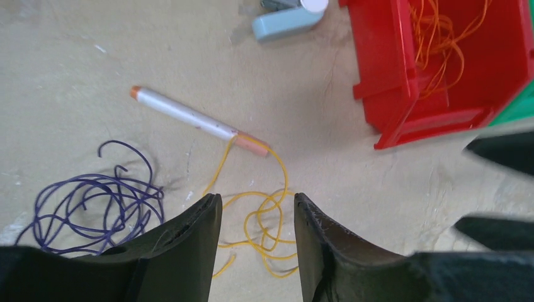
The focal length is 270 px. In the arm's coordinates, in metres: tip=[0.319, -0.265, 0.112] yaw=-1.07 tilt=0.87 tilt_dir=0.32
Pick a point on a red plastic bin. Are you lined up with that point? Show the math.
Red plastic bin: at (390, 91)
Going straight down, the gripper lands at: (238, 182)
Gap right in the image ≈ 0.114 m
Gap up in the image ≈ 0.077 m
Image right, in the arm's axes = (cos(yaw), sin(yaw)) = (cos(-1.07), sin(-1.07)) = (0.480, -0.877)
Image up, in the arm's axes = (-sin(yaw), cos(yaw)) = (0.877, 0.480)
Move = gap right × image right + gap up × image up = 0.114 × (0.480, -0.877) + 0.077 × (0.877, 0.480) = (0.122, -0.063) m
Target = tip + move = (0.319, -0.265) + (0.122, -0.063) = (0.441, -0.328) m
Length of the move = √(0.122² + (-0.063)²) = 0.137 m
Lined up (within 0.02 m)? 0.137 ≥ 0.02, so no
